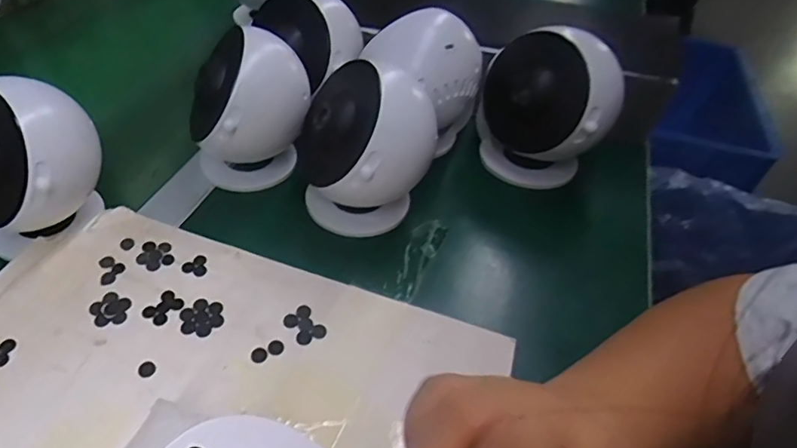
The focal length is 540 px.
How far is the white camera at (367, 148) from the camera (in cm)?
41.0
